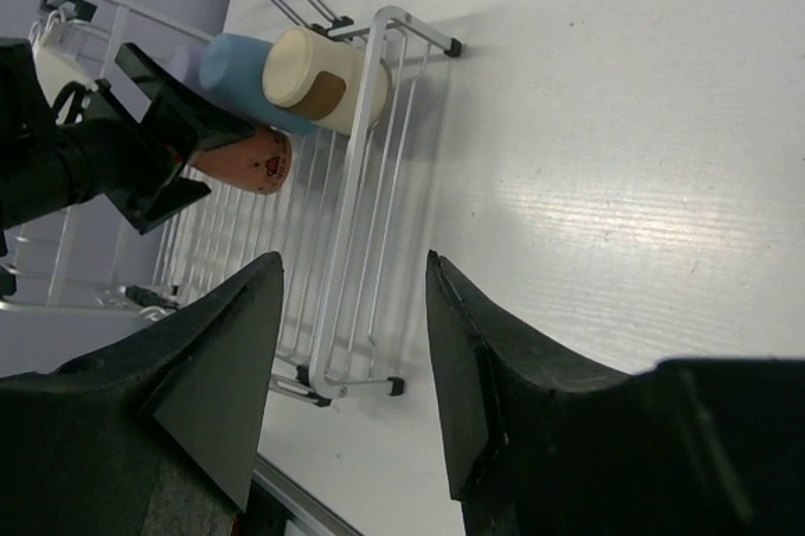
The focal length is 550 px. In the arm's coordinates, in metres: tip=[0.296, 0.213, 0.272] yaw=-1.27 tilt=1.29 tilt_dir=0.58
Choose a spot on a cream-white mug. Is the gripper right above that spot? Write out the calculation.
Cream-white mug: pixel (312, 74)
Where the gripper would land: (671, 321)
Gap right in the picture ≈ -0.181 m
Gap up in the picture ≈ 0.185 m
Picture right, in the arm's axes = (cos(yaw), sin(yaw)) = (cos(-1.27), sin(-1.27)) = (0.296, -0.955)
Picture up, in the arm's axes = (-sin(yaw), cos(yaw)) = (0.955, 0.296)
Move = gap right × picture right + gap up × picture up = -0.181 × (0.296, -0.955) + 0.185 × (0.955, 0.296) = (0.123, 0.228) m
Target = tip + move = (0.296, 0.213) + (0.123, 0.228) = (0.419, 0.441) m
Distance to move = √(0.123² + 0.228²) = 0.259 m
Lined up (within 0.02 m)? 0.259 ≥ 0.02, so no
